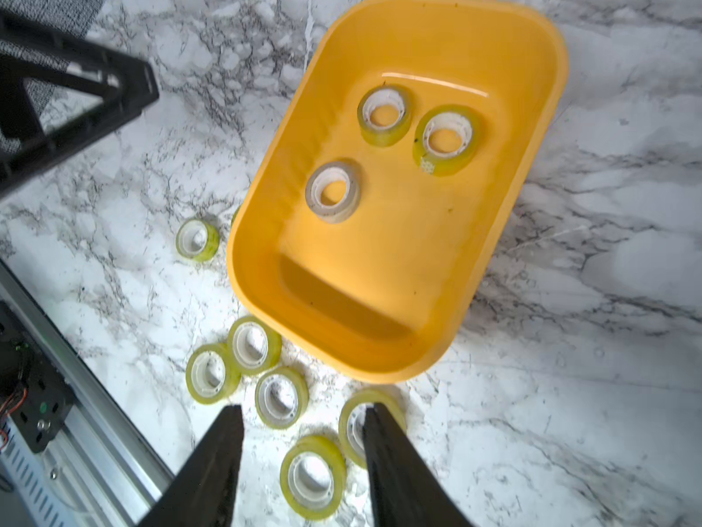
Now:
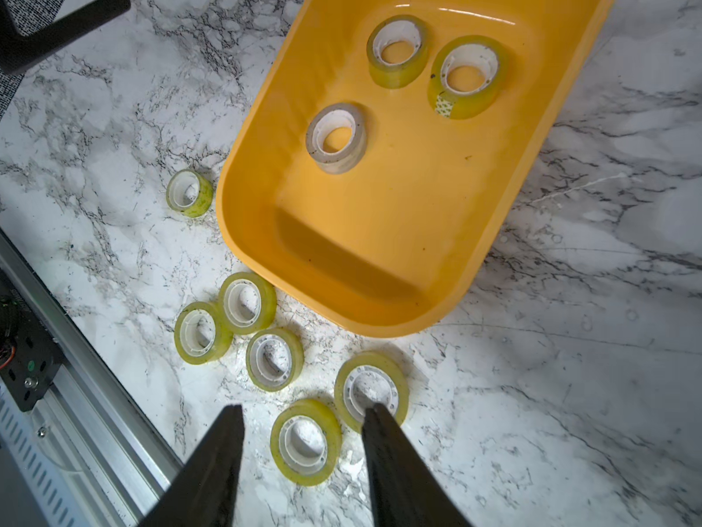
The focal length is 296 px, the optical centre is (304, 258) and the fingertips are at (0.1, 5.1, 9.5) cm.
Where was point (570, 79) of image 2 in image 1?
[535, 144]
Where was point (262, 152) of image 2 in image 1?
[267, 204]
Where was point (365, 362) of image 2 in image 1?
[366, 399]
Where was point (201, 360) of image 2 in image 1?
[212, 400]
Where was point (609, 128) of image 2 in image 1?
[570, 186]
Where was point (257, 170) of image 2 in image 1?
[262, 220]
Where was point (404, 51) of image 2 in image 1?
[390, 115]
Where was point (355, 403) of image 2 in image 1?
[358, 438]
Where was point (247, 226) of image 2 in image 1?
[253, 272]
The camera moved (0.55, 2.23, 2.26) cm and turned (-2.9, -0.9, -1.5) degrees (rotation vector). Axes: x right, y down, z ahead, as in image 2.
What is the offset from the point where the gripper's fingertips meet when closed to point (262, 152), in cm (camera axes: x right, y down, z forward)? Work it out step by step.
In image 1: (267, 204)
Lens distortion: small, but non-square pixels can throw off triangulation
Depth: about 22.1 cm
Right of the camera: about -3.1 cm
Down from the camera: about -7.3 cm
Offset = (right, down, depth) - fingertips = (-3.1, -7.3, 22.1) - (0.1, 5.1, 9.5) = (-3.2, -12.4, 12.6) cm
If I closed now, would that point be between the fingertips? no
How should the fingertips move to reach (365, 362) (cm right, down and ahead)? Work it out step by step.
In image 1: (366, 399)
Lens distortion: small, but non-square pixels can throw off triangulation
Depth: about 20.0 cm
Right of the camera: about 4.2 cm
Down from the camera: about 6.6 cm
Offset = (right, down, depth) - fingertips = (4.2, 6.6, 20.0) - (0.1, 5.1, 9.5) = (4.1, 1.5, 10.5) cm
If I closed now, would that point be between the fingertips? no
